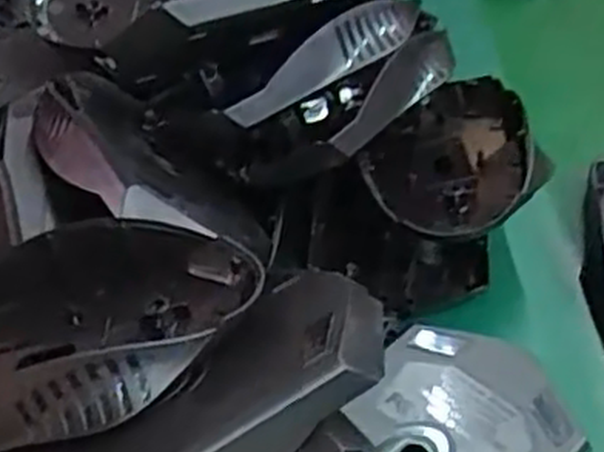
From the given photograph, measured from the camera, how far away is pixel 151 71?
0.989 ft

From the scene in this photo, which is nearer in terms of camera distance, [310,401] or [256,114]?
[310,401]

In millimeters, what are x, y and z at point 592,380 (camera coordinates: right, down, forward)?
(90, 48, 282)

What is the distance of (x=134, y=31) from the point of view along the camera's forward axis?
0.27 meters

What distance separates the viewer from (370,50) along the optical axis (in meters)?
0.31

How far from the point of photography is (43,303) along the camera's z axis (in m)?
0.25

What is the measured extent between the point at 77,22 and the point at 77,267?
0.524 feet

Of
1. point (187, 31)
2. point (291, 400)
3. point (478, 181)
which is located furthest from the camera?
point (478, 181)

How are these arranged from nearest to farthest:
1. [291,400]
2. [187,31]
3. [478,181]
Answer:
[291,400] < [187,31] < [478,181]

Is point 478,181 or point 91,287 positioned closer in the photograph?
point 91,287

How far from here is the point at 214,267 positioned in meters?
0.24

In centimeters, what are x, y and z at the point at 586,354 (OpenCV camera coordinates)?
(9.2, 4.1, 29.4)

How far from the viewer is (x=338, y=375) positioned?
0.642ft

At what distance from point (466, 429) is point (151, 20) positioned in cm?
14.8

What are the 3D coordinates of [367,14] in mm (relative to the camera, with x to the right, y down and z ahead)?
(22, -72, 310)

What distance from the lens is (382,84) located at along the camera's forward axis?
31.2cm

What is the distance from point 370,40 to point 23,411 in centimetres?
16.8

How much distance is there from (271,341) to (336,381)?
0.02m

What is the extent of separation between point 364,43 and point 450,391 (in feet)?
0.40

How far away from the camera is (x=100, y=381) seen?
7.89 inches

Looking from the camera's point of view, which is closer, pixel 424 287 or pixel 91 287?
pixel 91 287

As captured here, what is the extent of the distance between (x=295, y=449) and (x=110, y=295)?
78 millimetres

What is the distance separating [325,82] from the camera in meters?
0.30
